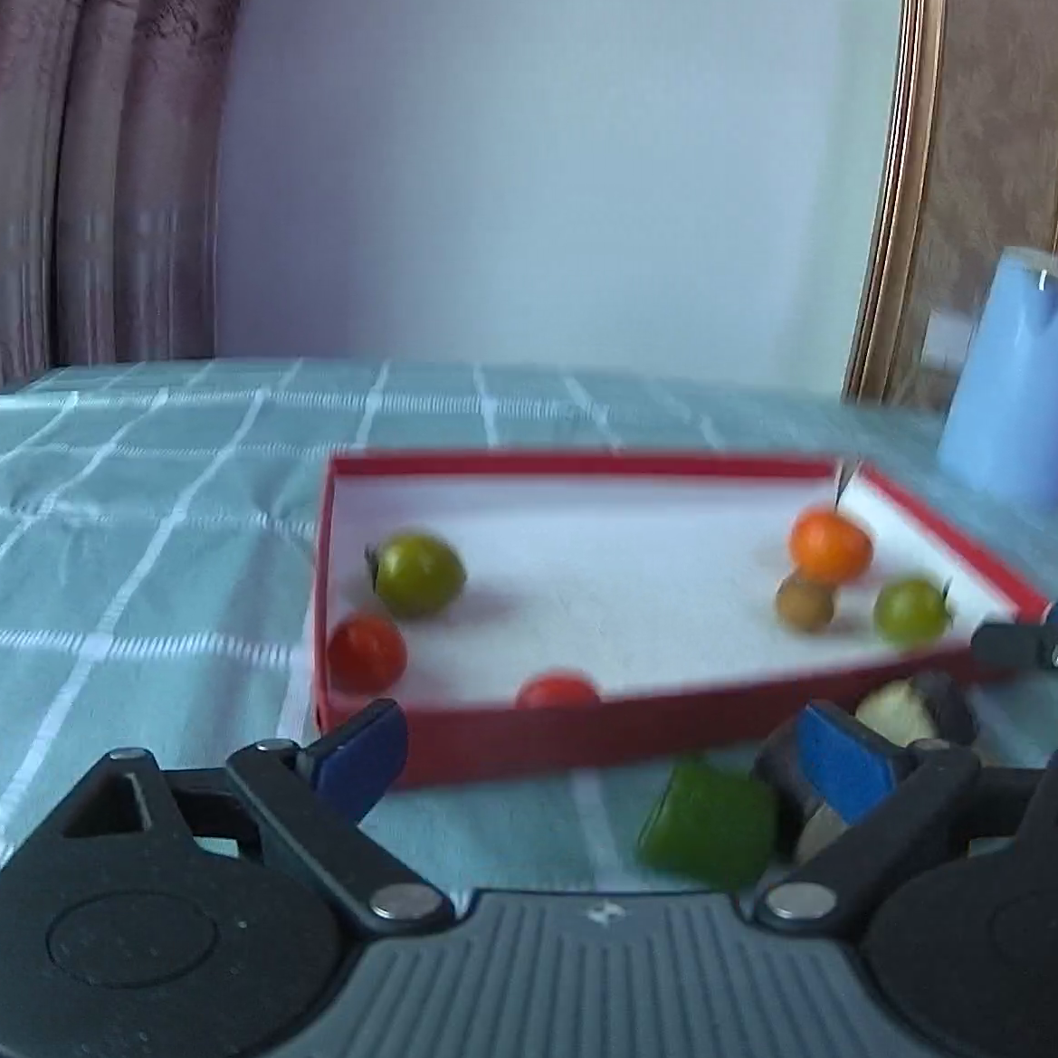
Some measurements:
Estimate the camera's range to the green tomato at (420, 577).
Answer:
24.0cm
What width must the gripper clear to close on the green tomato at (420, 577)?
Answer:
3.3cm
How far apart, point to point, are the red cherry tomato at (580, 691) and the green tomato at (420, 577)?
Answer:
8.2cm
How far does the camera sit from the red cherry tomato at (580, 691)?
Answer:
19.5cm
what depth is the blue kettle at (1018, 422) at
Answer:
53.0cm
